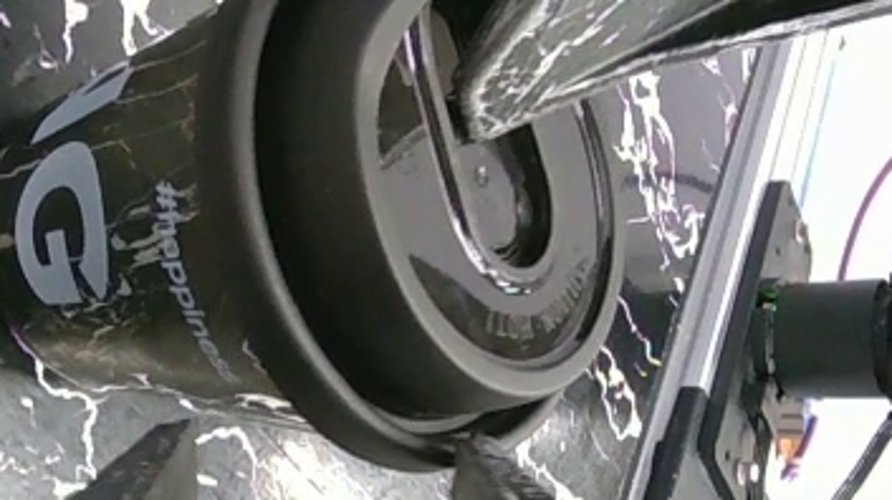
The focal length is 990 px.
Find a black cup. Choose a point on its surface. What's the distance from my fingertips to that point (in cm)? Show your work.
Where the fingertips would meet: pixel (329, 455), depth ~ 14.9 cm
Black cup: pixel (256, 218), depth ~ 12.9 cm
Ahead = object depth - fingertip depth = 12.9 - 14.9 = -2.0 cm
Right of the fingertips ~ -0.9 cm
Down from the fingertips ~ -3.3 cm
Straight-line distance = sqrt(ahead**2 + right**2 + down**2) = sqrt((-2.0)**2 + (-0.9)**2 + (-3.3)**2) = 4.0 cm
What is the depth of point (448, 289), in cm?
14.0
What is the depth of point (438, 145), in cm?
14.1
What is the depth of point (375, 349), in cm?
13.5
